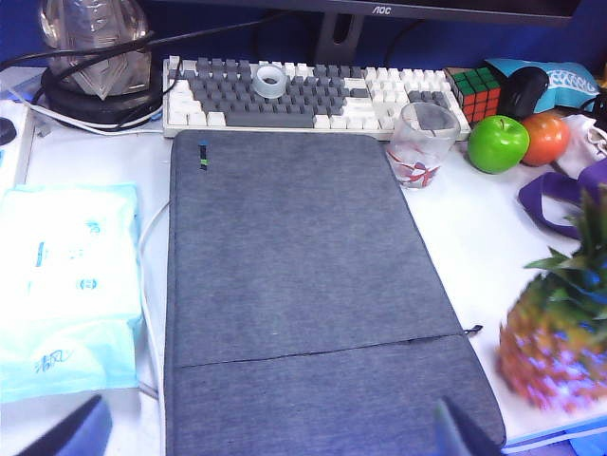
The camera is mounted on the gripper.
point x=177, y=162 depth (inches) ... 20
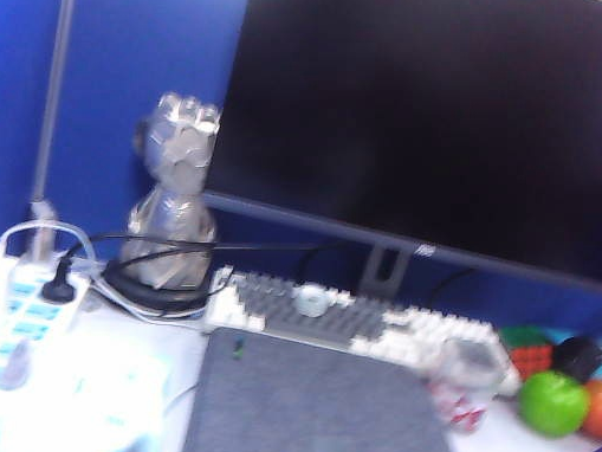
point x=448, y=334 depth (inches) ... 32
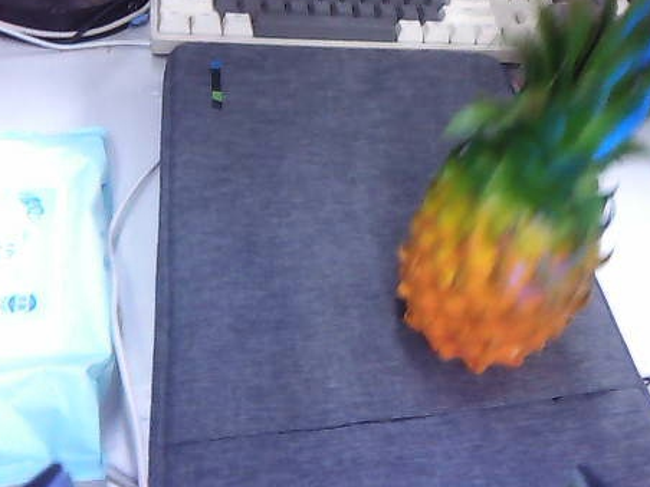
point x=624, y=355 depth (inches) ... 15
